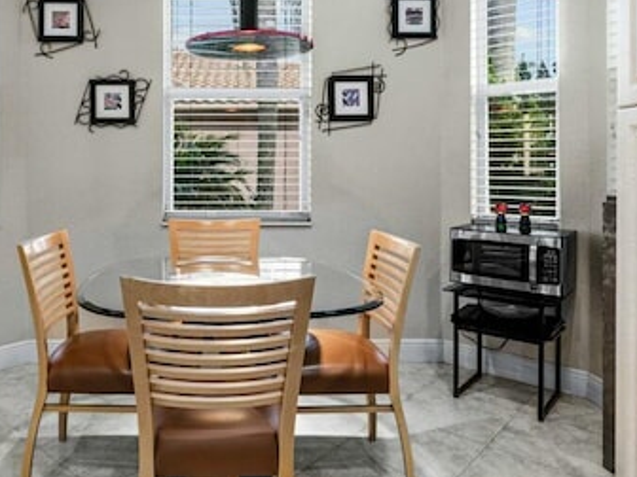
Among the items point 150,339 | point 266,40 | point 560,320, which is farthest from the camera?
point 560,320

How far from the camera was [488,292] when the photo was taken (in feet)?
11.2

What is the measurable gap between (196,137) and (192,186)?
0.33m

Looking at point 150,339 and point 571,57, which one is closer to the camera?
point 150,339

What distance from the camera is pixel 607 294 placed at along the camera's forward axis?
282 cm

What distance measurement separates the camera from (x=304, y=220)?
12.6 ft

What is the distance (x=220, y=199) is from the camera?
3778 mm

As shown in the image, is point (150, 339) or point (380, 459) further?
point (380, 459)

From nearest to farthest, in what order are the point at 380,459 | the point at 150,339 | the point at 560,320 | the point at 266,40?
the point at 150,339, the point at 266,40, the point at 380,459, the point at 560,320

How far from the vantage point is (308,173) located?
3843mm

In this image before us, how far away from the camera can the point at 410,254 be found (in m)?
2.35

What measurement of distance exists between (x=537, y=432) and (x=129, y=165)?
8.81 ft

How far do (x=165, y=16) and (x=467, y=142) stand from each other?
6.87ft

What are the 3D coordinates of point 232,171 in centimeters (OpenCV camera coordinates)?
(-58, -45, 377)

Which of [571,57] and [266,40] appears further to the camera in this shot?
[571,57]

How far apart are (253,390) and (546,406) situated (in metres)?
2.20

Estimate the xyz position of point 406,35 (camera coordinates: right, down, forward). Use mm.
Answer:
(550, -1316, 3738)

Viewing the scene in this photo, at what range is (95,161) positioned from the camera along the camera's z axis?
11.6 feet

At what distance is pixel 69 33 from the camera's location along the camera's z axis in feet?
11.0

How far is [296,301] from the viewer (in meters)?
1.63

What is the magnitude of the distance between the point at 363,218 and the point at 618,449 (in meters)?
1.98

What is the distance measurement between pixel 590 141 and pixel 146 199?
2.61 metres

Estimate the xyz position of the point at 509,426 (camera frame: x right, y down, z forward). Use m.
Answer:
(0.91, 0.91, 3.15)
